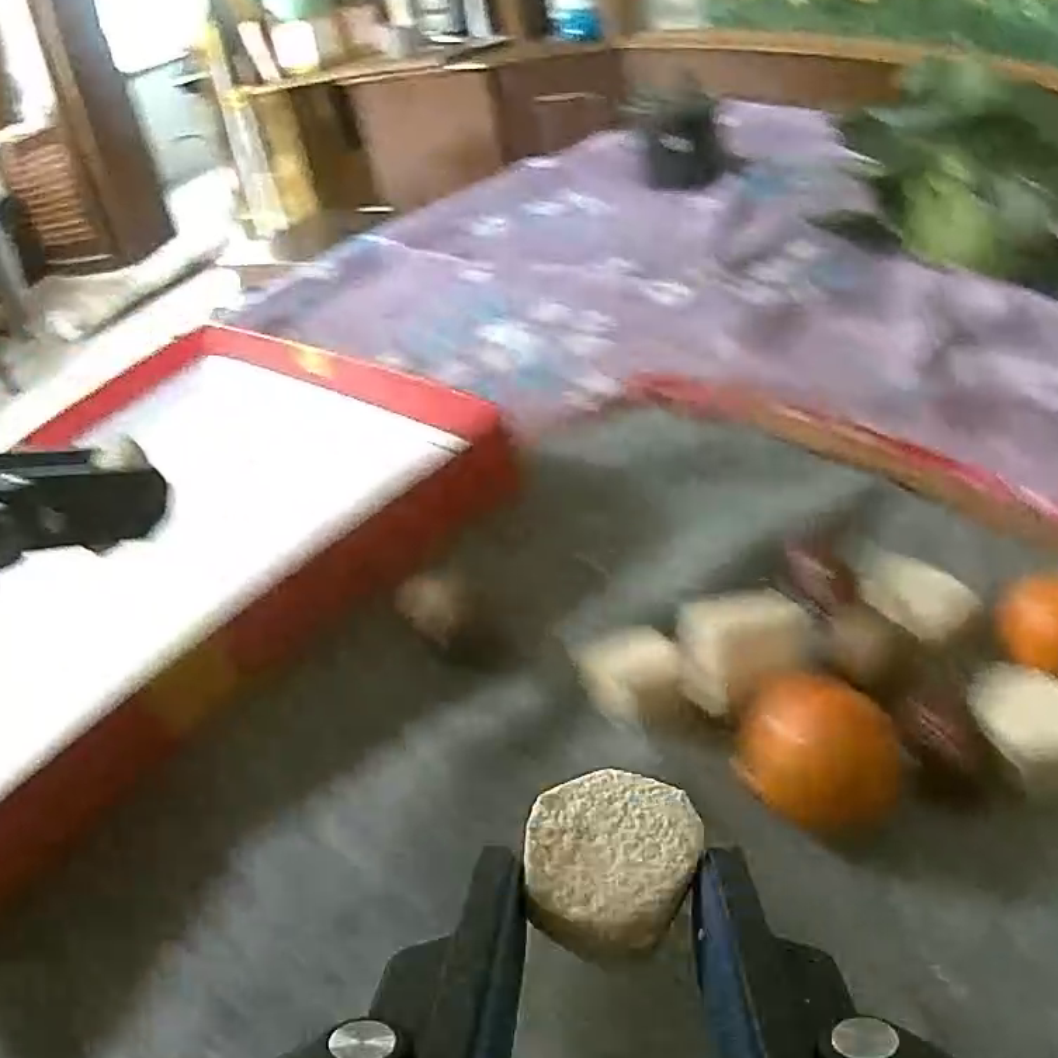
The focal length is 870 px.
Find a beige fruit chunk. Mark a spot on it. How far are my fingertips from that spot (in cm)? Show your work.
Where the fingertips would meet: pixel (602, 896), depth ~ 12.9 cm
Beige fruit chunk: pixel (611, 840), depth ~ 12.0 cm
Ahead = object depth - fingertip depth = 12.0 - 12.9 = -0.9 cm
Right of the fingertips ~ 0.1 cm
Down from the fingertips ~ -1.1 cm
Distance = sqrt(ahead**2 + right**2 + down**2) = sqrt((-0.9)**2 + 0.1**2 + (-1.1)**2) = 1.4 cm
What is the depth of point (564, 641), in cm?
25.0
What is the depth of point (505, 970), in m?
0.090
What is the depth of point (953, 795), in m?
0.200
